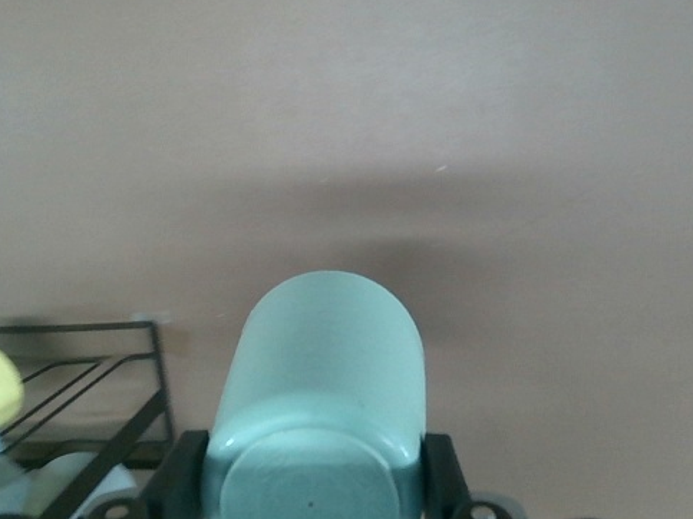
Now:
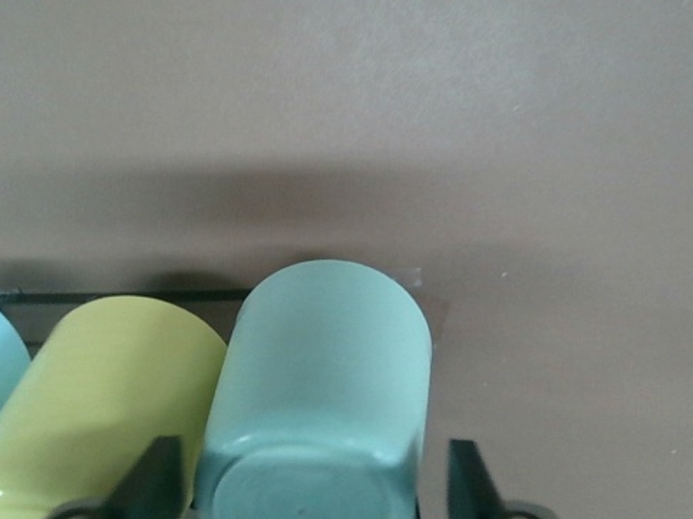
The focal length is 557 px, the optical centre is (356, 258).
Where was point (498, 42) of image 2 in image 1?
[193, 175]
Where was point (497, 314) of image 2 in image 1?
[219, 343]
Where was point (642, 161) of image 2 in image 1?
[296, 244]
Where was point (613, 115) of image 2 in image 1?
[272, 216]
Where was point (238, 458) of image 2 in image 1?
moved
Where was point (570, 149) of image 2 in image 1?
[248, 238]
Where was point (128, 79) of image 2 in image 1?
out of view
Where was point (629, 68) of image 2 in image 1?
[276, 187]
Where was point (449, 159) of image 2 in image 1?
[174, 246]
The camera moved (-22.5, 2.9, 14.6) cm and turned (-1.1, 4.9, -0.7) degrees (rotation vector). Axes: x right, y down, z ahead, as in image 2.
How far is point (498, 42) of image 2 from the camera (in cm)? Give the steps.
Match in image 1: (193, 175)
Lens distortion: small
With the camera's turn undone = (193, 175) rotated by (1.1, -4.9, 0.7) degrees = (140, 159)
Shift in x = 140 - 498 = -358 px
Pixels from centre = 140 - 356 = -216 px
Depth = (focal length × move right - pixels from centre × move ahead) / shift = (557 × (-22.5) - (-216) × 14.6) / (-358) = (-12532.5 - (-3153.6)) / (-358) = -9378.9 / (-358) = 26.2 cm
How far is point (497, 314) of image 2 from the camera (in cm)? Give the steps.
Match in image 1: (219, 343)
Lens distortion: small
With the camera's turn undone = (219, 343) rotated by (1.1, -4.9, 0.7) degrees = (167, 332)
Shift in x = 167 - 497 = -330 px
Pixels from centre = 167 - 356 = -189 px
Depth = (focal length × move right - pixels from centre × move ahead) / shift = (557 × (-22.5) - (-189) × 14.6) / (-330) = (-12532.5 - (-2759.4)) / (-330) = -9773.1 / (-330) = 29.6 cm
